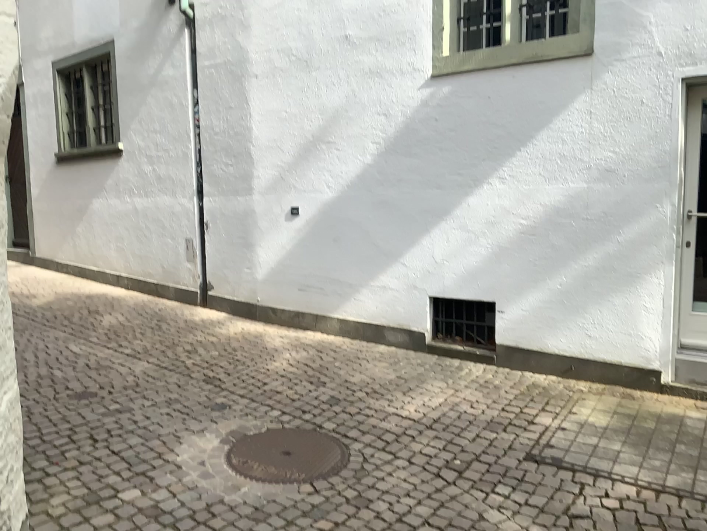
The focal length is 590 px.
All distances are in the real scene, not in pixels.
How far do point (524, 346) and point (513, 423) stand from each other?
2.94 feet

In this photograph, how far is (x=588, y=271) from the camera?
171 inches

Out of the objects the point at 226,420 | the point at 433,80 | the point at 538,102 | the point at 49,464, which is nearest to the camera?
the point at 49,464

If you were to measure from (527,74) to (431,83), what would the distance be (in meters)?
0.82

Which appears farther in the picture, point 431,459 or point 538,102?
point 538,102

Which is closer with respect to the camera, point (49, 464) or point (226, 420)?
point (49, 464)

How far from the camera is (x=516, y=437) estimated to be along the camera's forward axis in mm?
3736

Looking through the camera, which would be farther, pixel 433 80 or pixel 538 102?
pixel 433 80

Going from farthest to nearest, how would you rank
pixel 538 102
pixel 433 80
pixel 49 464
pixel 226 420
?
pixel 433 80 > pixel 538 102 > pixel 226 420 > pixel 49 464

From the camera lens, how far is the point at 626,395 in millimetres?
4188

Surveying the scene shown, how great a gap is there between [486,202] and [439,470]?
7.37 ft

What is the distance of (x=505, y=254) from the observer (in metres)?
4.70

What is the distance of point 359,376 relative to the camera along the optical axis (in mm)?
4945

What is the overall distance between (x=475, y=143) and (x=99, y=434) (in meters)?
3.48

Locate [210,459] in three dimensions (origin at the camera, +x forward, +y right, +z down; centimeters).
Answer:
(349, -82, 115)

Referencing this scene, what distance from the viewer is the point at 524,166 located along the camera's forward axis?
4.54m

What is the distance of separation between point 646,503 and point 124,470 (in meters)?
2.76

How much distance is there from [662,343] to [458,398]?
1.47 m

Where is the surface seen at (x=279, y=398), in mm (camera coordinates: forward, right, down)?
(4523, -528, 1017)

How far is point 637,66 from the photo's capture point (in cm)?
402

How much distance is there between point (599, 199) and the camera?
13.9 ft

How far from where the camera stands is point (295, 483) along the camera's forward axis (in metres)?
3.25

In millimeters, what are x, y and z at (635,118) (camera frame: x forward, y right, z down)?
(4062, 1985, -1012)
